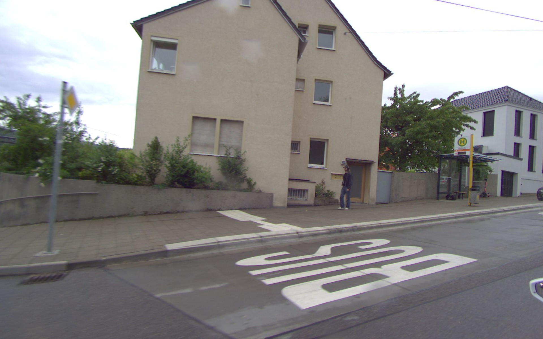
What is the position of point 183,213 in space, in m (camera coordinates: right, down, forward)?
(-3.04, 1.38, 9.42)

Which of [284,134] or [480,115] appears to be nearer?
[284,134]

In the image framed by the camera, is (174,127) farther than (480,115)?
No

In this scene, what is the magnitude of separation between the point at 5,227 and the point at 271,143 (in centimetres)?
863

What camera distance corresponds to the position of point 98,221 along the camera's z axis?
7.78 metres

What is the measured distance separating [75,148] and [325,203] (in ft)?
32.5

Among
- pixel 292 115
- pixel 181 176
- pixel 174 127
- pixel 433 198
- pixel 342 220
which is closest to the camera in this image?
pixel 342 220

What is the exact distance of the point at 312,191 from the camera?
1314 cm

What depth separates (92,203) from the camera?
8577 mm

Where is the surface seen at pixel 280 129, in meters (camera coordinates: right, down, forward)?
(0.30, -1.72, 11.93)

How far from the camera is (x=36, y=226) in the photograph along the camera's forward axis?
709cm

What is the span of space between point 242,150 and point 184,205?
10.4 feet

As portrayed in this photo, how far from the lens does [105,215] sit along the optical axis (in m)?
8.73

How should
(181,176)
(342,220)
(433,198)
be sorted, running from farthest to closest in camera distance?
(433,198), (181,176), (342,220)

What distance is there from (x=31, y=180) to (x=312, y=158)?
42.5ft

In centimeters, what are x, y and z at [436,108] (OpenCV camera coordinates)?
(1053, -396, 1800)

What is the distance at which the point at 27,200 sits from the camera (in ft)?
26.9

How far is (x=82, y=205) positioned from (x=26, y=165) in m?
2.45

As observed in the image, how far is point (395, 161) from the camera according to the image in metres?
22.1

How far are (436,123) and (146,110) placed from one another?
16.7 metres

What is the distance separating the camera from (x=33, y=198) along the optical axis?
27.1ft

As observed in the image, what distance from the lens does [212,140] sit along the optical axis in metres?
11.7

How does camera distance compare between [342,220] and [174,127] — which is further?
[174,127]
